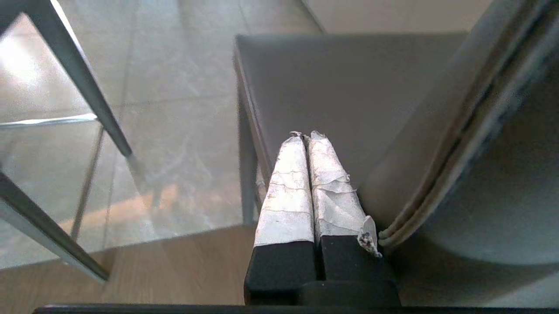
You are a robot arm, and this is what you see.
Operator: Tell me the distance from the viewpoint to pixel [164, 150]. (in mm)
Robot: 915 mm.
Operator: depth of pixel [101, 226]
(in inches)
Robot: 29.4 in.
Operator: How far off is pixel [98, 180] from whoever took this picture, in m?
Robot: 0.822 m.
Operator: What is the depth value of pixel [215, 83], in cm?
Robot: 113.0 cm.
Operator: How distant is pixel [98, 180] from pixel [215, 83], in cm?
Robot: 55.2 cm.
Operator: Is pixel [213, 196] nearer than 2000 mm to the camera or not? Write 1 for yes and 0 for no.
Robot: 1
